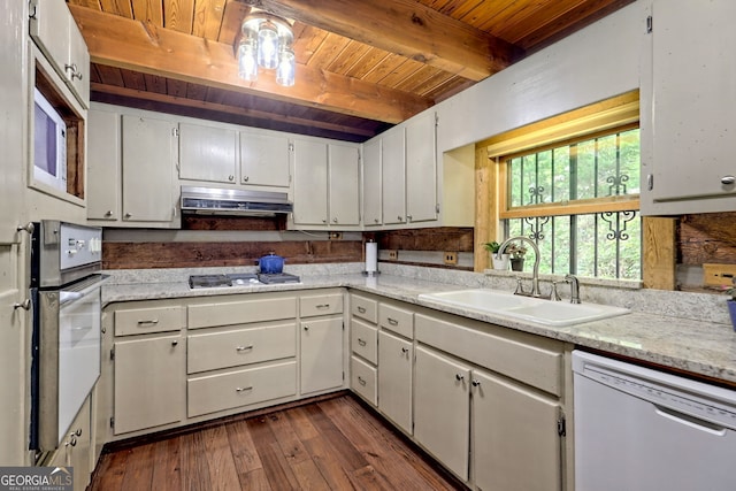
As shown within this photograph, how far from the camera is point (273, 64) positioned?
5.56 ft

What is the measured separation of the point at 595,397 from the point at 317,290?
191 centimetres

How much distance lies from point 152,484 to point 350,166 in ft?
8.60

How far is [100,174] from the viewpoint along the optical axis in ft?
7.79

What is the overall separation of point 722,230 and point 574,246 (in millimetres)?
674

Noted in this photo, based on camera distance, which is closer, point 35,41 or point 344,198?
point 35,41

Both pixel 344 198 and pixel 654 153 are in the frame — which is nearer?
pixel 654 153

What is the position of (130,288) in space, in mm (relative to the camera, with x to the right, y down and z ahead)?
(-1645, 295, 2455)

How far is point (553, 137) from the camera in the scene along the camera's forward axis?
80.4 inches

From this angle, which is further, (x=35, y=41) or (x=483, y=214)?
(x=483, y=214)

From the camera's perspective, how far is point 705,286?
1.45m

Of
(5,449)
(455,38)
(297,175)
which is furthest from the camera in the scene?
(297,175)

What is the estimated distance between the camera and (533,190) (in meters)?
2.29

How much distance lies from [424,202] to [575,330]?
146cm

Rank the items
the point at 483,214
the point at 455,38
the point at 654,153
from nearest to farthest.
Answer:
the point at 654,153
the point at 455,38
the point at 483,214

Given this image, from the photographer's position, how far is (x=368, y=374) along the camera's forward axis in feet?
8.30

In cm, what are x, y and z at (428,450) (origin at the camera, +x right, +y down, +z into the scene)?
(33, 112, 194)

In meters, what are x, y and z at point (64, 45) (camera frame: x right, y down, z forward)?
(-1.19, -0.79, 1.39)

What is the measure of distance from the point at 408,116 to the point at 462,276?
4.44 feet

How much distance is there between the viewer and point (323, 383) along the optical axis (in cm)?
271

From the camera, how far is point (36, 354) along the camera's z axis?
1.07 meters

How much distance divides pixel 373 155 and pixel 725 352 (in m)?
2.61

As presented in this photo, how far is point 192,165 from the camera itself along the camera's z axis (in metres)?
2.64
